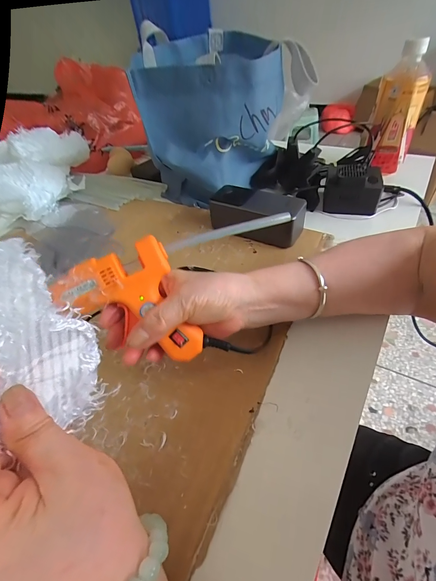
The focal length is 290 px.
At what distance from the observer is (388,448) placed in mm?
394

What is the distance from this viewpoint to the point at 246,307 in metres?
0.26

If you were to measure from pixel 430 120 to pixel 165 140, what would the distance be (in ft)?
5.83

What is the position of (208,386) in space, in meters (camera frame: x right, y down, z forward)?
(-0.009, 0.090, 0.270)

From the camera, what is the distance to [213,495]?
214mm

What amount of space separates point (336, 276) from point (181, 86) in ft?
1.01

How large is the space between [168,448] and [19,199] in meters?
0.51

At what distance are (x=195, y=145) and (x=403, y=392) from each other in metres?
1.07

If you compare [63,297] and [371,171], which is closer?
[63,297]

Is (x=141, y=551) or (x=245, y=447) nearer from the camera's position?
(x=141, y=551)

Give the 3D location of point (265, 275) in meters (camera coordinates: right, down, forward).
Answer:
(0.044, -0.014, 0.266)

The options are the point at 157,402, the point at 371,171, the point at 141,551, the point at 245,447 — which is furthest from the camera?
the point at 371,171

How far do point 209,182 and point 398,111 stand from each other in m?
0.31

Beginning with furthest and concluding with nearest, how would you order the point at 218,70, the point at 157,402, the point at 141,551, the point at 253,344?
1. the point at 218,70
2. the point at 253,344
3. the point at 157,402
4. the point at 141,551

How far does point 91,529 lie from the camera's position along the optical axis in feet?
0.43

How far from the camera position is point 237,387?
26.8cm

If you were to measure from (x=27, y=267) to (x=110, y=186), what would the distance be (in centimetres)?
46.4

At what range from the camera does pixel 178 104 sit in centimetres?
38.6

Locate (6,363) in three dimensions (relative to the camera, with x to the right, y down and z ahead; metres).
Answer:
(-0.114, 0.039, 0.155)

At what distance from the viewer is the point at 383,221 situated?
0.47 meters

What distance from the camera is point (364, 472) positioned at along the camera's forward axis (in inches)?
14.67

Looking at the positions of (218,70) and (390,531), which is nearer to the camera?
(390,531)

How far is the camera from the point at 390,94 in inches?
17.03
